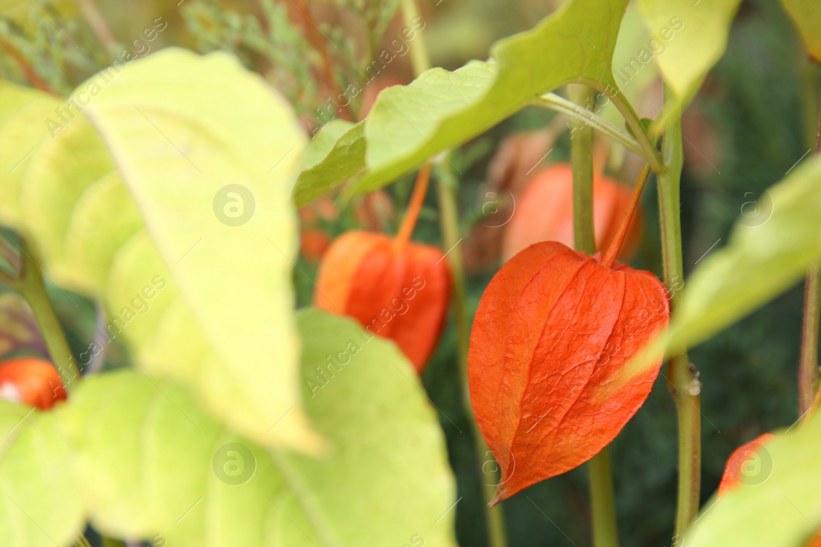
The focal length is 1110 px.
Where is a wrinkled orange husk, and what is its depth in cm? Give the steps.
Pixel: (560, 359)
Edges: (503, 498), (595, 260)
Apparent size = sqrt((595 - 503)**2 + (498 - 260)**2) = 255 px
True size ~ 5.0 cm
Distance from the camera = focal length * true size / apparent size = 1110 * 5.0 / 255 = 21.8 cm
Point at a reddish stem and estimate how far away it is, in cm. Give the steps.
Pixel: (628, 219)
Edges: (607, 266), (648, 165)
Apparent size = sqrt((648 - 607)**2 + (266 - 165)**2) = 109 px
True size ~ 2.2 cm
Distance from the camera = focal length * true size / apparent size = 1110 * 2.2 / 109 = 22.4 cm
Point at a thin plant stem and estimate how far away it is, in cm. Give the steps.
Pixel: (679, 362)
Edges: (667, 88), (686, 529)
Apparent size = sqrt((686 - 667)**2 + (529 - 88)**2) = 441 px
True size ~ 8.7 cm
Distance from the camera = focal length * true size / apparent size = 1110 * 8.7 / 441 = 21.9 cm
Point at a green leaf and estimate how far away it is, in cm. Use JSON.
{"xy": [160, 217], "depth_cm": 16.7}
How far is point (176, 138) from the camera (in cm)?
17.1
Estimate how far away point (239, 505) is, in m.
0.179
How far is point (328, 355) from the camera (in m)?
0.194
